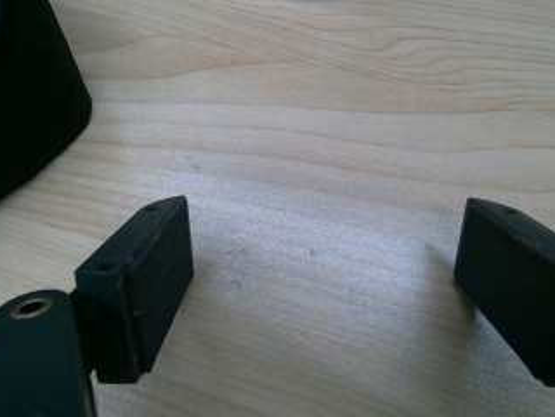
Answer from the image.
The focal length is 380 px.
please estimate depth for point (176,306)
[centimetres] approx. 8.2 centimetres
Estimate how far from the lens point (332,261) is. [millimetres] approx. 103 millimetres
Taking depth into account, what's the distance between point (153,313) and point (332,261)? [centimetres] approx. 5.1 centimetres
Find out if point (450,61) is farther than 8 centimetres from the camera yes
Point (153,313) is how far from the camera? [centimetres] approx. 7.0 centimetres
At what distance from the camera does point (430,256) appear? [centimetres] approx. 10.3 centimetres
